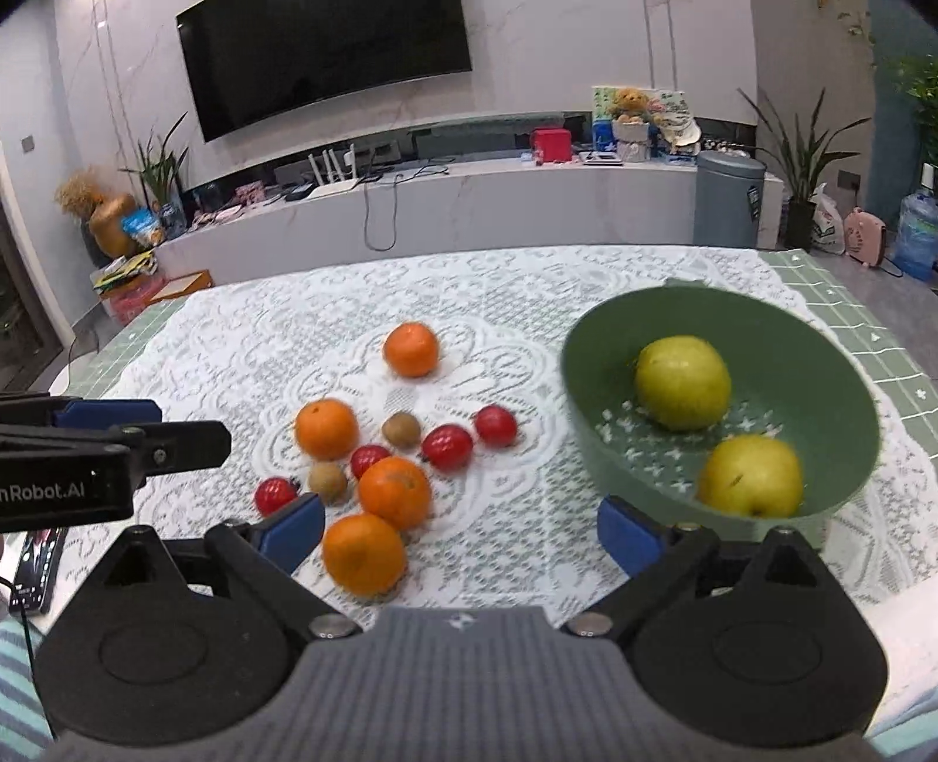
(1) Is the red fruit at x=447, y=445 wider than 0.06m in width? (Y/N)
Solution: N.
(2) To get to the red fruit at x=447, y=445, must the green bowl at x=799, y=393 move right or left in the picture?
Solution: Left.
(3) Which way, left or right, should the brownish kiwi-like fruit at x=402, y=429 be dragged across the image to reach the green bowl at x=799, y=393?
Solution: Right.
